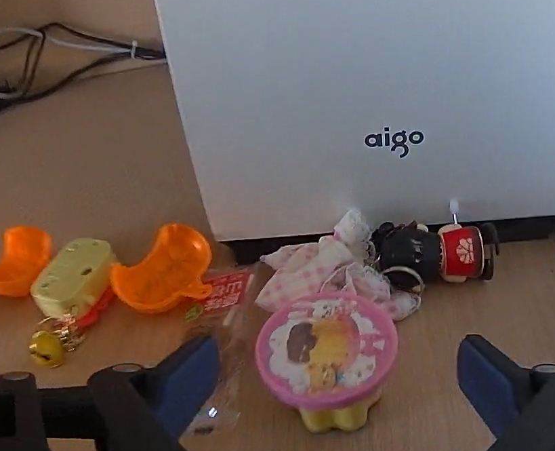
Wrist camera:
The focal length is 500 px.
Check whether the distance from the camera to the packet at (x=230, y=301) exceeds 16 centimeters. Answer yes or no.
Yes.
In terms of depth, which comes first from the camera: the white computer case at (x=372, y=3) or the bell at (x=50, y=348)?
The white computer case.
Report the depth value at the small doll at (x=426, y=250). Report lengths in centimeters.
30.0 centimeters.
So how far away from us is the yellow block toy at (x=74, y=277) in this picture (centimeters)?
32.4 centimeters.
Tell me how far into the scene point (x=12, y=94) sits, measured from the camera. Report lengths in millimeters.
710 millimeters.
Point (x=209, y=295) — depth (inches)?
12.7 inches.
